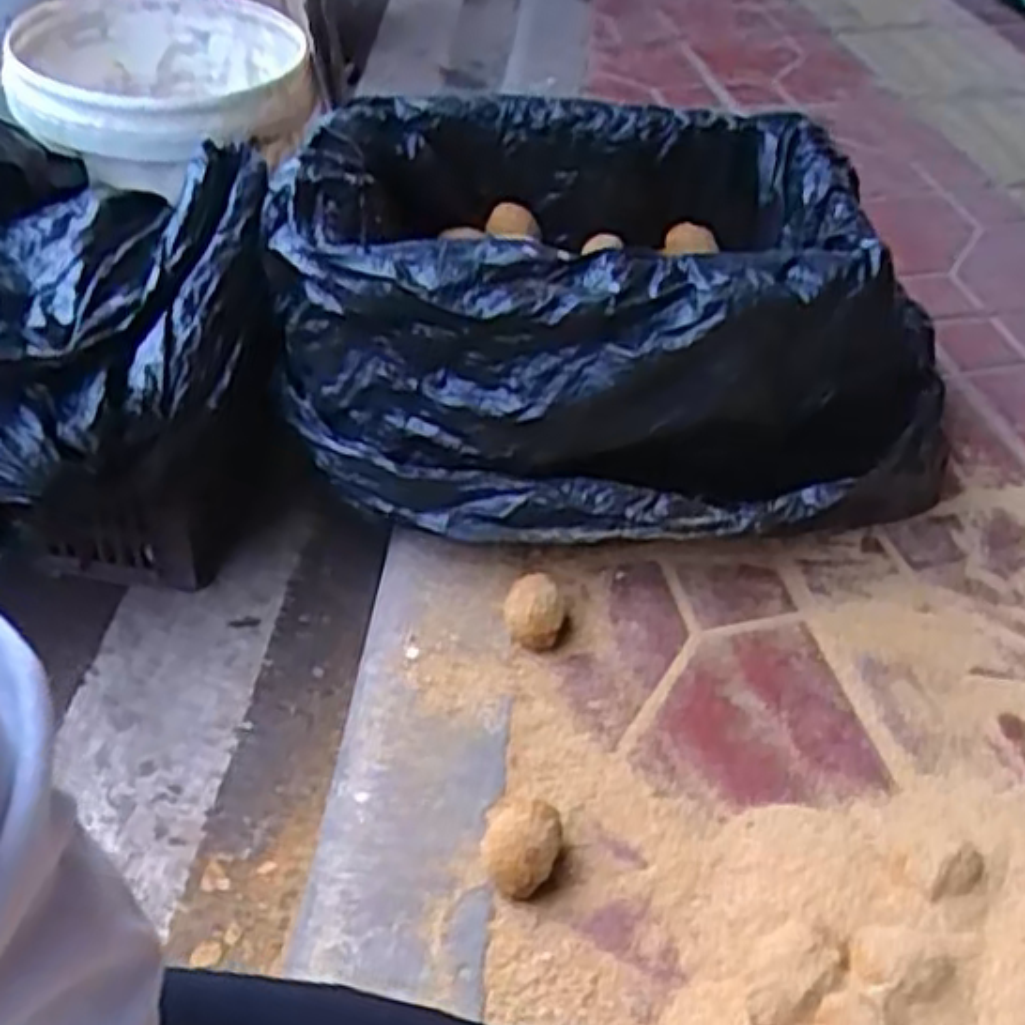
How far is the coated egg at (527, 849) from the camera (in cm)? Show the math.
Edges: (523, 797), (523, 901)
Actual span ≈ 7.2 cm
Apparent span = 901 − 797 = 104 px
Focal length ≈ 1110 px
Depth = focal length × actual span / apparent span = 1110 × 7.2 / 104 = 76.8 cm
